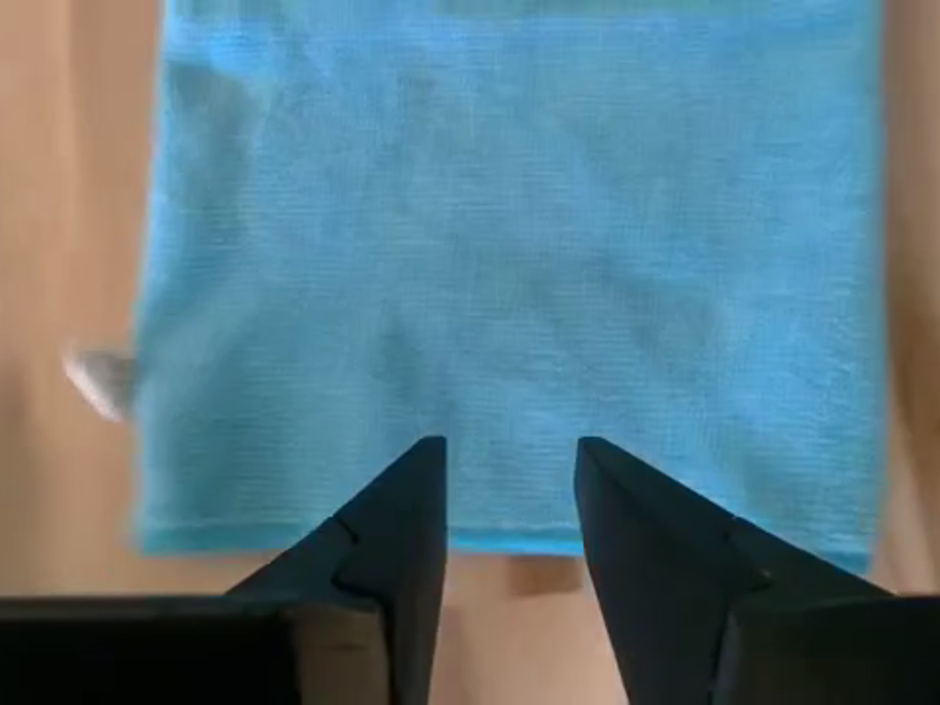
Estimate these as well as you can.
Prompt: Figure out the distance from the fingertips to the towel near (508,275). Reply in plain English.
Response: The gap between the jaw tips and the towel near (508,275) is about 7.6 centimeters.

